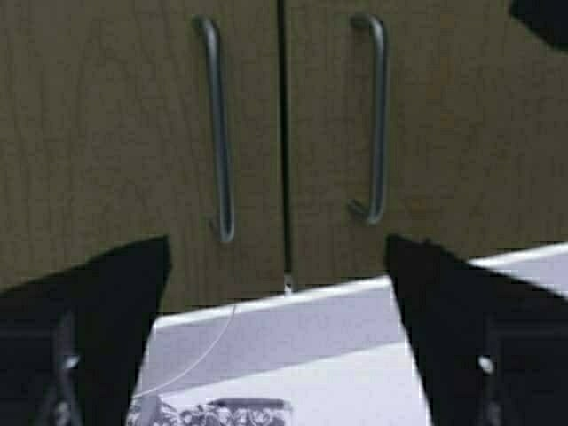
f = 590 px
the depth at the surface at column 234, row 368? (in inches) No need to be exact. 28 in
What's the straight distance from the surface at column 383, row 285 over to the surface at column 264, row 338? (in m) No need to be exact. 0.16 m
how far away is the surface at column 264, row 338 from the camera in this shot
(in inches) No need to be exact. 28 in
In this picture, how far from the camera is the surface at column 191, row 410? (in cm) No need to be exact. 62 cm
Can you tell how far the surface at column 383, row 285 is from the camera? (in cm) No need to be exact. 74 cm
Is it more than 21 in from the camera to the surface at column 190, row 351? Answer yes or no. yes
